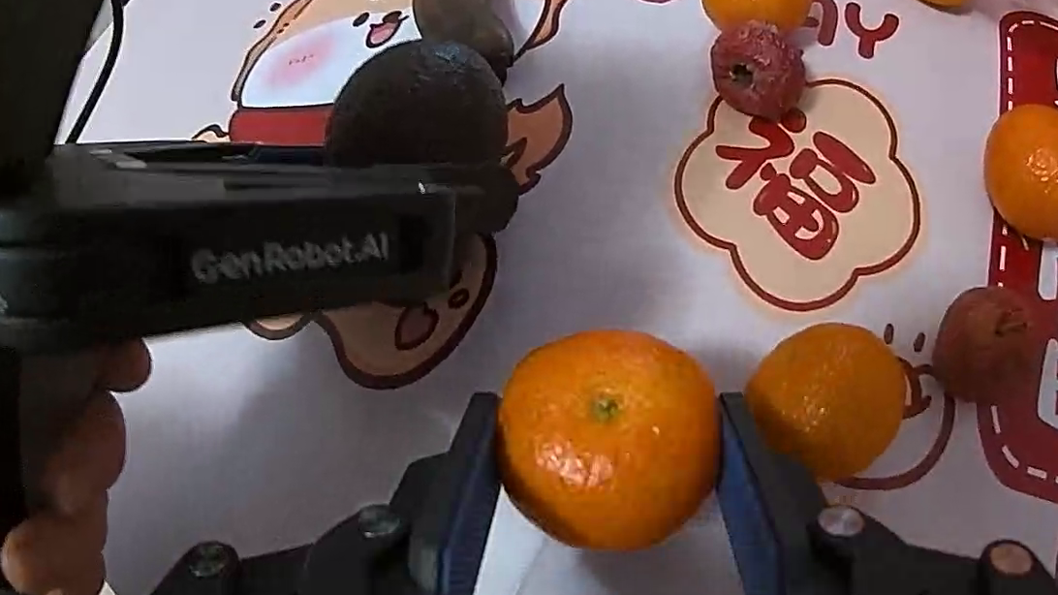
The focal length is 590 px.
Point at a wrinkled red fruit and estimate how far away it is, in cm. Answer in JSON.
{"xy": [758, 69], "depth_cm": 17.6}
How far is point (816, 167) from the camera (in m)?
0.18
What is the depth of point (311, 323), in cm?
18.4
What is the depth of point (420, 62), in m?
0.16
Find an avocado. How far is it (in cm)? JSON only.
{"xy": [423, 100], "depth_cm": 15.3}
